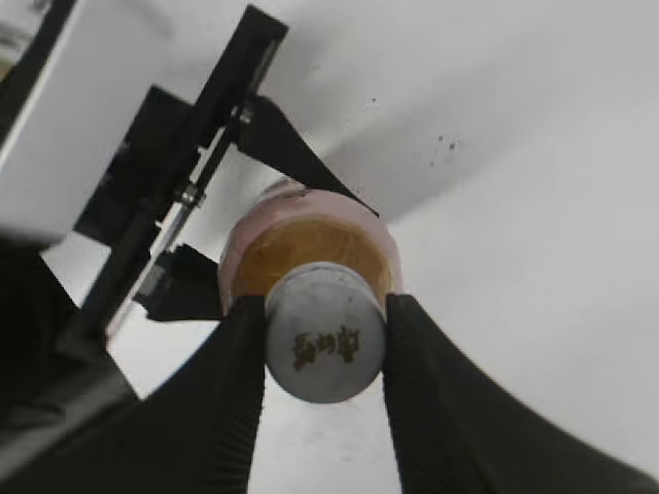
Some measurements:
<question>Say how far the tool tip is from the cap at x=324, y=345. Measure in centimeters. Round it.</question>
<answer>approximately 1 cm</answer>
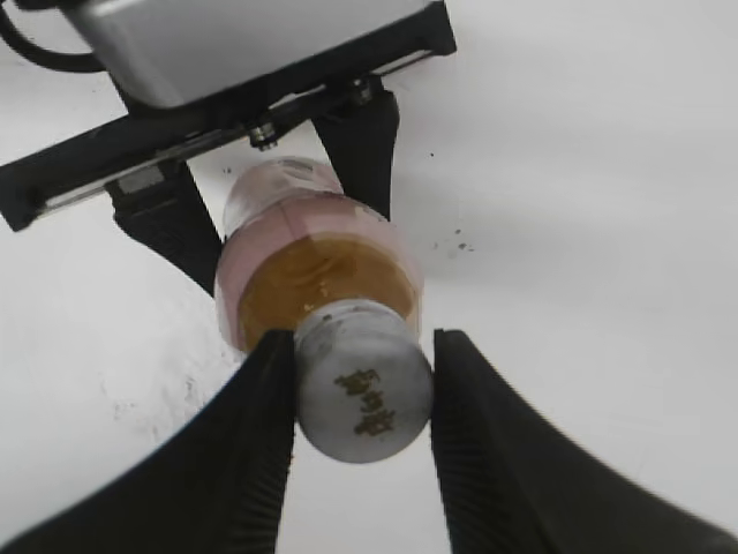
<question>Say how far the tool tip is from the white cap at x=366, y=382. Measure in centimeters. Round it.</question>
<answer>approximately 1 cm</answer>
